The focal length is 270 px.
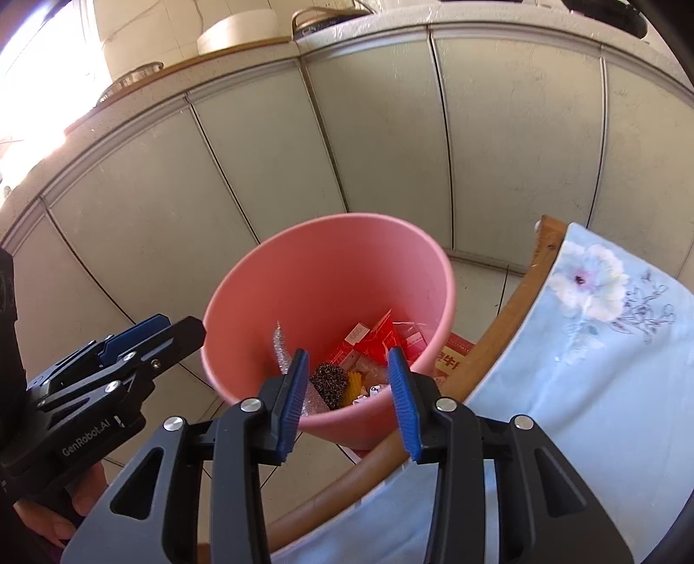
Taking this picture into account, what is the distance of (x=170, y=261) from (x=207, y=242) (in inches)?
3.82

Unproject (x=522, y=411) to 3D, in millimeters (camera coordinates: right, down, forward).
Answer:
(101, 72, 117)

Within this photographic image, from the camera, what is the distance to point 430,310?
25.7cm

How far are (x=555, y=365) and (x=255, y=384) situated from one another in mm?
258

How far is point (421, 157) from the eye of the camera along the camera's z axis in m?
0.636

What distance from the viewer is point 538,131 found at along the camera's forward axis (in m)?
0.400

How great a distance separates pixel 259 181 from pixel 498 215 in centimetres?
63.1

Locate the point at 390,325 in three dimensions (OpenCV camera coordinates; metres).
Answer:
(0.051, 0.047, 0.317)

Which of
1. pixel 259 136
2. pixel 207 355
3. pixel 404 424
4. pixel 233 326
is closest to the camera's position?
pixel 404 424

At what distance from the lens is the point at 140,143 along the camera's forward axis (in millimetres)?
336

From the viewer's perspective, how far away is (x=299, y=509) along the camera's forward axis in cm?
10.9

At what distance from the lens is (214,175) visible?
0.500 metres

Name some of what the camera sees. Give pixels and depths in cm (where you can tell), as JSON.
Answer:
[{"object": "pink bin", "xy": [330, 278], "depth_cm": 32.9}, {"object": "cloth-covered table", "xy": [607, 369]}]

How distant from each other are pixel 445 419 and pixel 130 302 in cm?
57.0

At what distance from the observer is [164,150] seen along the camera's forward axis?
38.4 centimetres

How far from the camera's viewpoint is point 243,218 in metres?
0.598

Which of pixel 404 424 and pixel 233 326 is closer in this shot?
pixel 404 424

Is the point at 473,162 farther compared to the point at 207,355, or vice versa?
the point at 473,162
